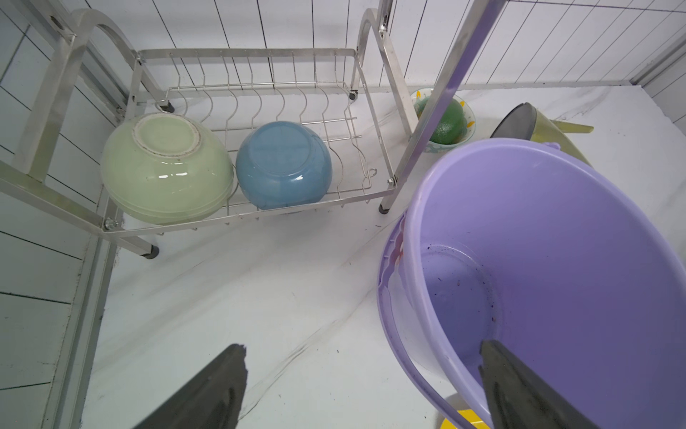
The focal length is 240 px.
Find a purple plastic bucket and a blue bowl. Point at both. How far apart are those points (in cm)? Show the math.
Purple plastic bucket: pixel (525, 256), depth ≈ 27.0 cm
Blue bowl: pixel (284, 173), depth ≈ 25.7 cm
Difference across the image ≈ 27.9 cm
Depth difference = 27.0 − 25.7 = 1.3 cm
Distance = √(difference across the image² + depth difference²) = √(27.9² + 1.3²) = 27.9 cm
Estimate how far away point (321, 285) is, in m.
0.304
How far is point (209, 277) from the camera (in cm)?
29.0
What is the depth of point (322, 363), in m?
0.272
